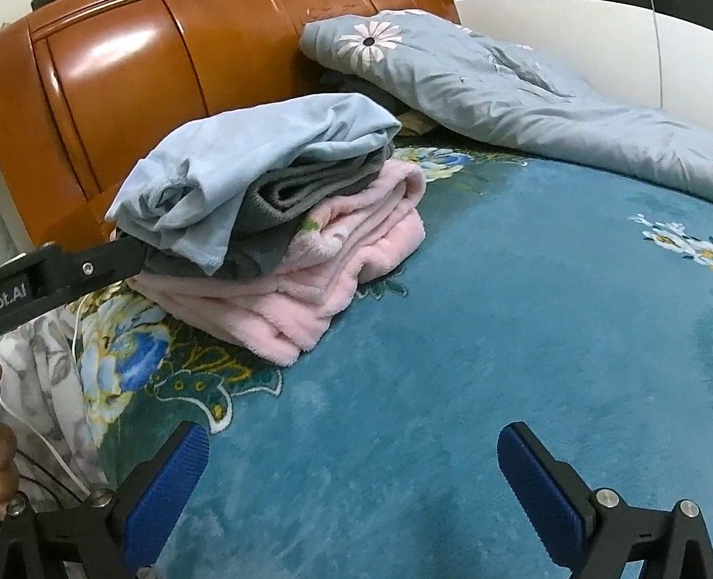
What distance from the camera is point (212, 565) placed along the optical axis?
4.46 inches

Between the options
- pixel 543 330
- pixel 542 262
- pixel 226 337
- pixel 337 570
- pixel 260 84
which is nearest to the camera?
pixel 337 570

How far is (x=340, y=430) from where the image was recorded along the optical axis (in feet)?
0.572

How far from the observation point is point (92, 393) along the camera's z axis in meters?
0.227

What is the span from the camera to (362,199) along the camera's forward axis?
236 millimetres

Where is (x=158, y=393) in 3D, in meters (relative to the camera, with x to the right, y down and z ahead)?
(-0.146, 0.074, 0.217)

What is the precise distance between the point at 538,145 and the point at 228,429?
0.590 meters

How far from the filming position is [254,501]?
0.471 feet

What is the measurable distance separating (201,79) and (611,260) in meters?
0.731

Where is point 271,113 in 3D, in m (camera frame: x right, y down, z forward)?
(-0.058, -0.123, 0.213)

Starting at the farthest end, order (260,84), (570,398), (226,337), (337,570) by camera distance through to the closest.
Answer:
(260,84)
(226,337)
(570,398)
(337,570)

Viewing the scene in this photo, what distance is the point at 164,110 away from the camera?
1.703 ft

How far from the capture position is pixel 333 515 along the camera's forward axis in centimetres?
13.4

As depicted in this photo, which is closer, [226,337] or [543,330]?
[543,330]

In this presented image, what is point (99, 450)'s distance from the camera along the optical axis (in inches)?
7.19

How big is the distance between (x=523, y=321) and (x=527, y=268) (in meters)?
0.071

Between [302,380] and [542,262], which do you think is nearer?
[302,380]

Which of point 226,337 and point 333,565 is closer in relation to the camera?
point 333,565

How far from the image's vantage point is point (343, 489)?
145 millimetres

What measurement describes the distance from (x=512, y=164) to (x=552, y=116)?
0.514 ft

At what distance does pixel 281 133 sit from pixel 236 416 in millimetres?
173

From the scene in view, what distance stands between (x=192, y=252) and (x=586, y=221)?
37.4 cm

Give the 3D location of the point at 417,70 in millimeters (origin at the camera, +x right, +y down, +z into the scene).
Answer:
(116, -421, 556)
